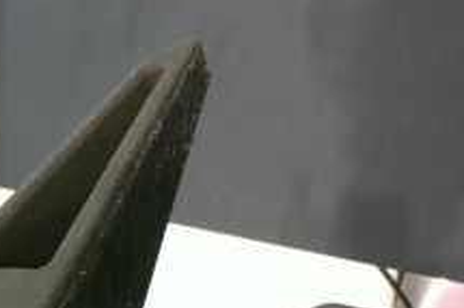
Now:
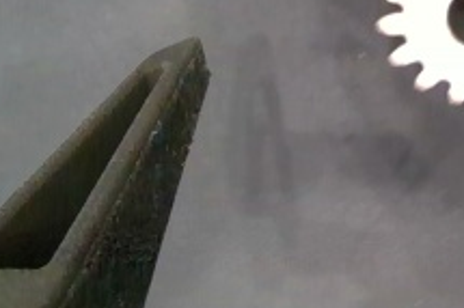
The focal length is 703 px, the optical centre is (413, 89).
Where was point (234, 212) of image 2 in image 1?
out of view
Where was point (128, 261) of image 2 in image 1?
on the gripper
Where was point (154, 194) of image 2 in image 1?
on the gripper
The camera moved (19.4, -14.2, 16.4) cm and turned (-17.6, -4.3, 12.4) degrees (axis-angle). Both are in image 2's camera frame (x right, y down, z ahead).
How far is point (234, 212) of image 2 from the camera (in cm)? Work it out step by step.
Match in image 1: out of view, so can't triangulate
Depth ≈ 20.4 cm
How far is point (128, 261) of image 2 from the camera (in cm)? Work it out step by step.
Match in image 1: it moves with the camera, so can't triangulate
Depth ≈ 9.0 cm
